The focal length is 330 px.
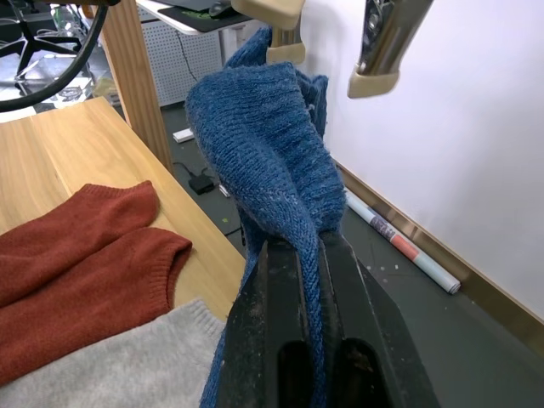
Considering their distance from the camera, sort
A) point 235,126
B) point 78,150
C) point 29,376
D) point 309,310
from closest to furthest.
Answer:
point 309,310 → point 235,126 → point 29,376 → point 78,150

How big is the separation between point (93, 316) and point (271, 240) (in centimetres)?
21.7

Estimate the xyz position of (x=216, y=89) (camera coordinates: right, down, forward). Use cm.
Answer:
(-1.8, -3.6, 10.4)

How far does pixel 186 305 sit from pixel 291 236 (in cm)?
19.5

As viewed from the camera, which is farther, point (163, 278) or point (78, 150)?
point (78, 150)

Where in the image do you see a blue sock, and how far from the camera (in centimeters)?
(263, 144), 10.1 centimeters

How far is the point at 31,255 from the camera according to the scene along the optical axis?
0.924ft

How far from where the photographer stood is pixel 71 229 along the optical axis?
30.6cm

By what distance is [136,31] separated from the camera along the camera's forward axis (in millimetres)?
417

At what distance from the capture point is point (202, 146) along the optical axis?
0.330 feet

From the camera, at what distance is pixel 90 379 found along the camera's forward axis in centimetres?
21.2

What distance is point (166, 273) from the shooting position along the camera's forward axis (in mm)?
272

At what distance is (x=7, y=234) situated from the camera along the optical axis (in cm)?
29.3

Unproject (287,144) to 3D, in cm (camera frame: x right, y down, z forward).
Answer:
(0.5, -1.9, 10.5)

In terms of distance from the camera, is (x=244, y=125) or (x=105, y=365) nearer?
(x=244, y=125)

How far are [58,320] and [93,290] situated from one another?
0.030 metres

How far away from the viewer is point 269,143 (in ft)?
0.339

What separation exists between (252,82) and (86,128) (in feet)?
1.392
